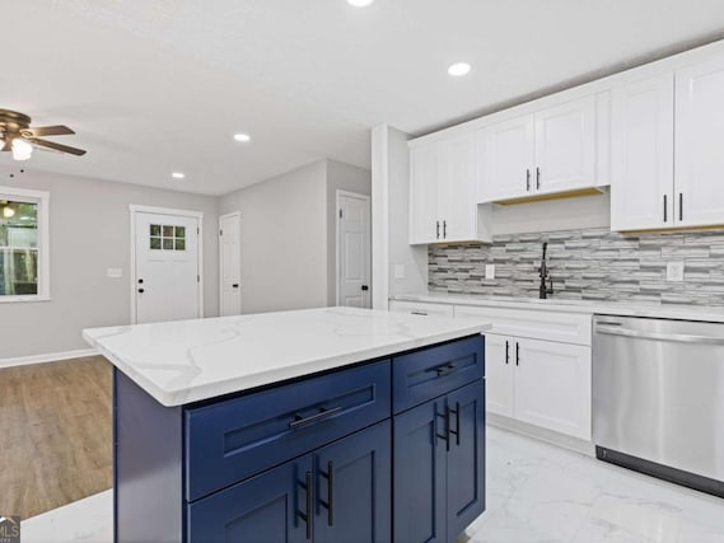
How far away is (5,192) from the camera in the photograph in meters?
4.48

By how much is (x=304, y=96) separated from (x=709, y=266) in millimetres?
2864

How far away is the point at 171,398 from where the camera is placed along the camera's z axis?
715 mm

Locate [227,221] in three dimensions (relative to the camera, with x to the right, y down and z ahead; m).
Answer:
(-2.23, -0.82, 6.23)

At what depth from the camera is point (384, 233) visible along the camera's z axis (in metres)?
3.39

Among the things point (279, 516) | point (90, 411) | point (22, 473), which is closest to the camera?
point (279, 516)

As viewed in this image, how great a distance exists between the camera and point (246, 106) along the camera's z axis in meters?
3.05

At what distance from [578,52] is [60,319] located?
6.12 meters

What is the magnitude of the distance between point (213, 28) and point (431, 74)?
4.51 ft

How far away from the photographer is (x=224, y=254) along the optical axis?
20.8ft

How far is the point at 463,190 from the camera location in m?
3.22

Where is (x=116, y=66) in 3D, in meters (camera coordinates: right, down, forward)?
(-1.58, -1.32, 2.40)

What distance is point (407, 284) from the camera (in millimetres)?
3564

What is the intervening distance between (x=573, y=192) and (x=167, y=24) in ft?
8.93

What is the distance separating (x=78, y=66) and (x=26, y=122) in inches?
49.4

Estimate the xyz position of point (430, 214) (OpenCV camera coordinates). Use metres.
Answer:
(0.60, -0.51, 3.45)

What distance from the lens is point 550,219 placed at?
9.99 ft

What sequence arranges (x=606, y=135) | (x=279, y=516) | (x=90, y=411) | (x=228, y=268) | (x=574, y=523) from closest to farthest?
(x=279, y=516) < (x=574, y=523) < (x=606, y=135) < (x=90, y=411) < (x=228, y=268)

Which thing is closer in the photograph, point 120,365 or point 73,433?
point 120,365

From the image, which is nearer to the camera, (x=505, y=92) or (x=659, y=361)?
(x=659, y=361)

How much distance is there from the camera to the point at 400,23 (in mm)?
2052

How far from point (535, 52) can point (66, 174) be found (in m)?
5.55

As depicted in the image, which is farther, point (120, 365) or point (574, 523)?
point (574, 523)
